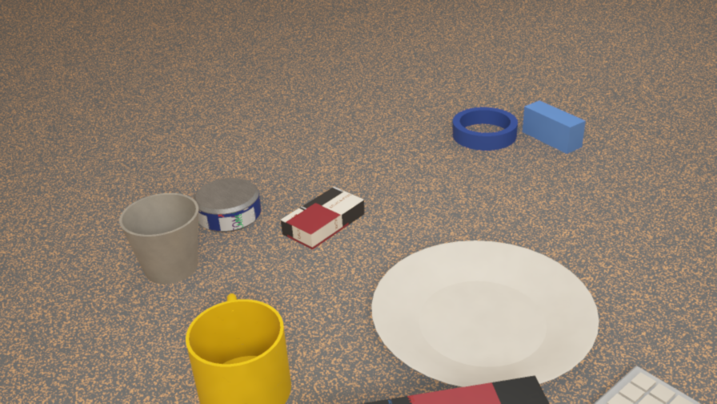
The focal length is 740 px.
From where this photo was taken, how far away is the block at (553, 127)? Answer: 107.8 centimeters
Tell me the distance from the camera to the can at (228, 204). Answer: 93.4 centimeters
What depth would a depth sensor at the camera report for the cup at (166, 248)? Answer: 82.4 centimeters
